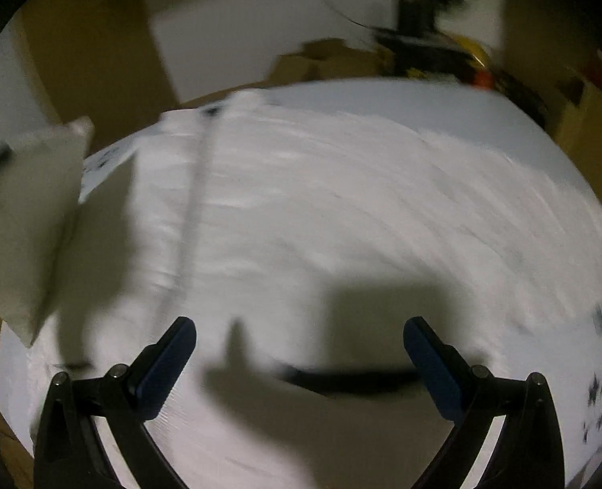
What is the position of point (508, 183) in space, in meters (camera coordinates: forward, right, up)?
(0.185, 0.222, 0.066)

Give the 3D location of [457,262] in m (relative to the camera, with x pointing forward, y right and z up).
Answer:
(0.139, 0.104, -0.012)

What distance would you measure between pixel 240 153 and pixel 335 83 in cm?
27.9

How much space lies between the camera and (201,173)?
263mm

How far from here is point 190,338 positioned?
0.100m

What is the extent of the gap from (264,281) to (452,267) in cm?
12.4

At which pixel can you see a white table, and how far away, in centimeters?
(442, 100), 34.4 centimeters

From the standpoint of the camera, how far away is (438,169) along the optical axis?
205 mm

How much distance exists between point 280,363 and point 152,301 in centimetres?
11.2

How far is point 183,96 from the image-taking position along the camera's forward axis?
1429 millimetres

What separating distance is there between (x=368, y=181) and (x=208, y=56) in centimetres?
171.1

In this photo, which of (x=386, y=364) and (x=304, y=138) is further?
(x=304, y=138)

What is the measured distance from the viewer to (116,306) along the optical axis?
156mm

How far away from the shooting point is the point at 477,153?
219 millimetres

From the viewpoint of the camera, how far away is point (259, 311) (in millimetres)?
141

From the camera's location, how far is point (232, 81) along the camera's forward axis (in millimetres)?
1392

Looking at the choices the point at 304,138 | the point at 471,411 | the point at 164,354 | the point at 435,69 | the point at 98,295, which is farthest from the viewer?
the point at 435,69

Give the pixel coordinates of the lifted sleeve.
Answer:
(30, 224)

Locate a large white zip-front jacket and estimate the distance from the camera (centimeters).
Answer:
[342,224], 18.2 centimeters
